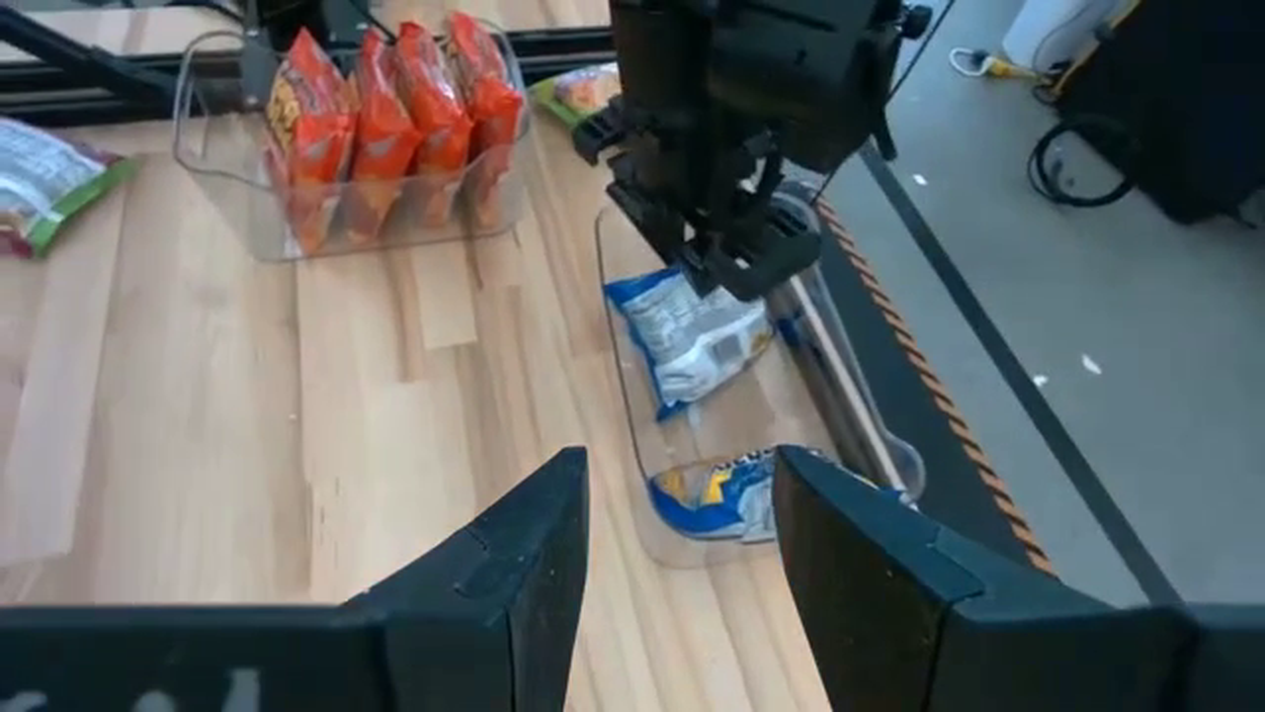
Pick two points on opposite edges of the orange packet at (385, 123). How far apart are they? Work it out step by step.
Physical span ≈ 15.2 cm
Edges: (376, 236), (391, 52)
Span in the image = √((391 − 376)² + (236 − 52)²) = 185 px
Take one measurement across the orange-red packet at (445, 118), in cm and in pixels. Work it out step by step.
Physical span ≈ 4.1 cm
Edges: (416, 124), (466, 115)
Span in the image = √((466 − 416)² + (124 − 115)²) = 51 px
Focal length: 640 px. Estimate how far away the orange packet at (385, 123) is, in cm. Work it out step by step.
Distance = focal length × physical span ÷ span in the image = 640 × 15.2 ÷ 185 = 52.6 cm
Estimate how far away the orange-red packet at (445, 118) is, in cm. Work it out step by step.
Distance = focal length × physical span ÷ span in the image = 640 × 4.1 ÷ 51 = 51.5 cm
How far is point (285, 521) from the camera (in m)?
0.428
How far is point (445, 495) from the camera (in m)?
0.450
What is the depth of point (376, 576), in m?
0.417
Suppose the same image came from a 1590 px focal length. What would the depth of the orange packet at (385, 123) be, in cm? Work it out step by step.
Distance = focal length × physical span ÷ span in the image = 1590 × 15.2 ÷ 185 = 130.6 cm
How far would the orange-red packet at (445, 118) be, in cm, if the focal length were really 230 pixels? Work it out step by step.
Distance = focal length × physical span ÷ span in the image = 230 × 4.1 ÷ 51 = 18.5 cm
